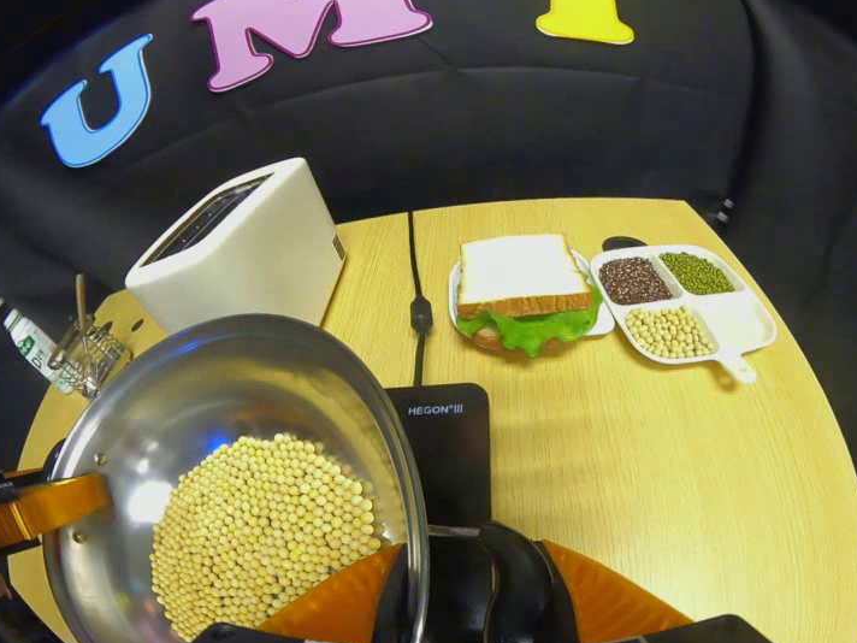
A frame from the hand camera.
Input: After a horizontal flip of the picture, which one should I tell a viewer is the leftmost, the white toaster or the sandwich?
Output: the sandwich
Input: Pushing the white toaster over toward the sandwich: right or left, camera view?
Output: right
